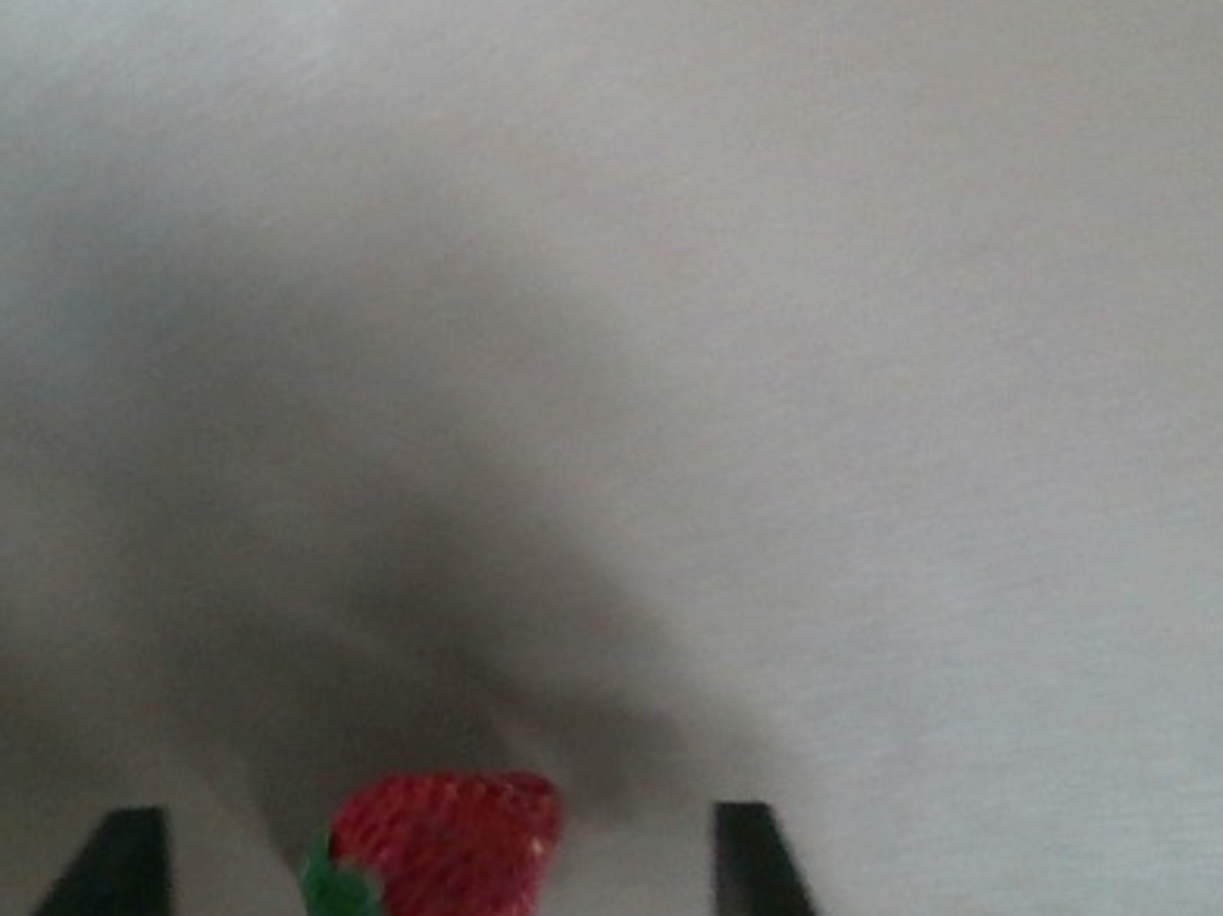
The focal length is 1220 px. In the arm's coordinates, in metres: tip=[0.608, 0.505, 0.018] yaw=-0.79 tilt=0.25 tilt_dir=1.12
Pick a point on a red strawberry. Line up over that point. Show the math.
Red strawberry: at (426, 870)
Spot straight below the gripper: (441, 848)
Error right in the picture ≈ -0.001 m
Error up in the picture ≈ -0.001 m
Picture right, in the arm's axes = (cos(yaw), sin(yaw)) = (cos(-0.79), sin(-0.79)) = (0.704, -0.710)
Picture up, in the arm's axes = (-sin(yaw), cos(yaw)) = (0.710, 0.704)
Move = error right × picture right + error up × picture up = -0.001 × (0.704, -0.710) + (-0.001) × (0.710, 0.704) = (-0.001, 0.000) m
New position = tip + move = (0.608, 0.505) + (-0.001, 0.000) = (0.607, 0.505) m
Distance to move = √((-0.001)² + 0.000²) = 0.001 m
Lined up already (within 0.02 m)? 0.001 < 0.02, so yes
